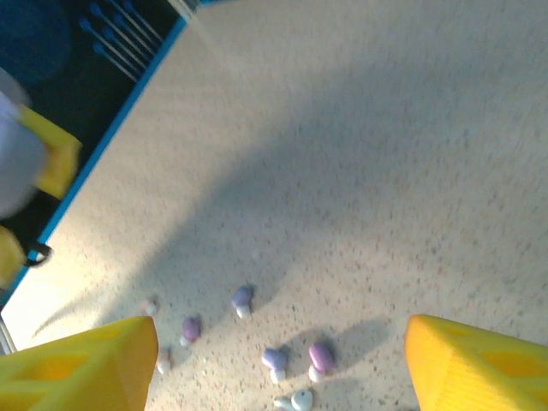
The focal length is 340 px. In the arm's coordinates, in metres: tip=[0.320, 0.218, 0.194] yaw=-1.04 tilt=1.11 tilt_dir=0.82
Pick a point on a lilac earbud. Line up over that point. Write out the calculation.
Lilac earbud: at (321, 354)
Spot straight below the gripper: (412, 384)
Gap right in the image ≈ -0.059 m
Gap up in the image ≈ 0.022 m
Image right, in the arm's axes = (cos(yaw), sin(yaw)) = (cos(-1.04), sin(-1.04)) = (0.506, -0.862)
Image up, in the arm's axes = (-sin(yaw), cos(yaw)) = (0.862, 0.506)
Move = gap right · image right + gap up · image up = -0.059 · (0.506, -0.862) + 0.022 · (0.862, 0.506) = (-0.011, 0.062) m
Goal = tip + move = (0.320, 0.218) + (-0.011, 0.062) = (0.309, 0.280) m
Length of the move = √((-0.011)² + 0.062²) = 0.063 m
Lined up before moving (within 0.02 m)? 0.063 ≥ 0.02, so no
